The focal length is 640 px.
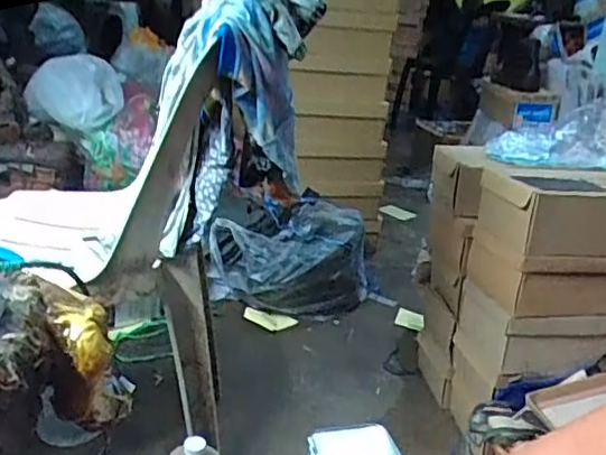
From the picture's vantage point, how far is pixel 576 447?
0.297 m

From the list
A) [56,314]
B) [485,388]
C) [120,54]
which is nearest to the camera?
[56,314]

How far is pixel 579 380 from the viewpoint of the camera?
1066 millimetres

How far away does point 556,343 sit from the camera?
41.35 inches

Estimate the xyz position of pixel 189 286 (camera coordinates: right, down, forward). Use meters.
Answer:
(-0.169, 0.088, 0.963)

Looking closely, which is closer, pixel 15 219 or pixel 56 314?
pixel 56 314

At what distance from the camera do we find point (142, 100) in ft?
5.372

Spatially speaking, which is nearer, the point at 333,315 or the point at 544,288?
the point at 544,288

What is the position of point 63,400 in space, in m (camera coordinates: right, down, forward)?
(-0.164, 0.119, 0.441)

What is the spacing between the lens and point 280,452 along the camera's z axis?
1116 millimetres

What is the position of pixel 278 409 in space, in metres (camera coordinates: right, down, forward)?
(-0.046, 0.338, 1.195)

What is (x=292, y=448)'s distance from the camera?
1.125 meters

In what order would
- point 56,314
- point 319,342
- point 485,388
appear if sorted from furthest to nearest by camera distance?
1. point 319,342
2. point 485,388
3. point 56,314

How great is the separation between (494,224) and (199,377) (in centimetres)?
52.1

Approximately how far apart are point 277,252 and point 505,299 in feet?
2.157

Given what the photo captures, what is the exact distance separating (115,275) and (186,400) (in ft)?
0.837

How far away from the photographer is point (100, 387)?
47.2cm

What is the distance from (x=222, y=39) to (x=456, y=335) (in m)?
0.728

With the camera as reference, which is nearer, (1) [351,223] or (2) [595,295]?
(2) [595,295]

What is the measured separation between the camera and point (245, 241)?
5.099 feet

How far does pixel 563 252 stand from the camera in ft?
3.286

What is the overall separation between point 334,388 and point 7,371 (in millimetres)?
1003

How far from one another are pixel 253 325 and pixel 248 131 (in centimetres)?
74.1
